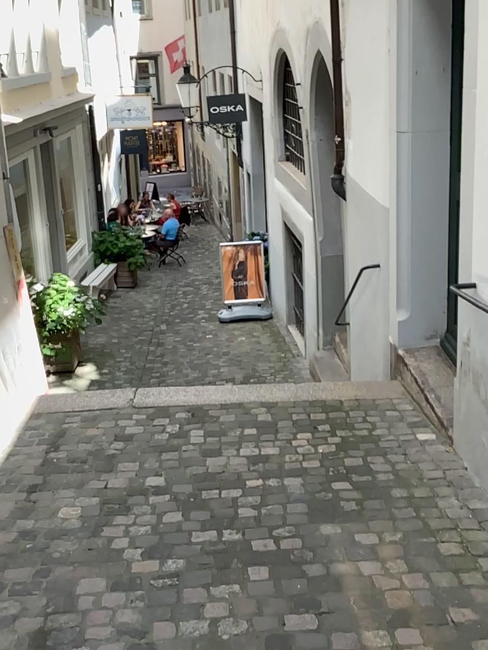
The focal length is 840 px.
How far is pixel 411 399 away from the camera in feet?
15.9

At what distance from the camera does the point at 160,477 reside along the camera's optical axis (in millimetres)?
3871

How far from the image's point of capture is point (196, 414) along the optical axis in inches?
187

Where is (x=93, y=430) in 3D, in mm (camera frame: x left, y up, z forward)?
(808, -565, 4579)

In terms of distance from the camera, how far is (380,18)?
484cm

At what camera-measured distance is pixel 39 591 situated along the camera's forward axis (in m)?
2.94

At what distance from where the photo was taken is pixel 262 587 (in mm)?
2879

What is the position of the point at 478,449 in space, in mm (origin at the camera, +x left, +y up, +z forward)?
(-1012, -538, 3649)

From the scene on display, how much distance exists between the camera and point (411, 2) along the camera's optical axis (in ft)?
15.0

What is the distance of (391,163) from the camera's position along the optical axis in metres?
4.88

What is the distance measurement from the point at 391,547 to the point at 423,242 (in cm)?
229

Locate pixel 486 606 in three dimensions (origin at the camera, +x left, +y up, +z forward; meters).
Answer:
(-0.76, -0.88, 2.69)

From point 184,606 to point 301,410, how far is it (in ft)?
6.76

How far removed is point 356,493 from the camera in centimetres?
359
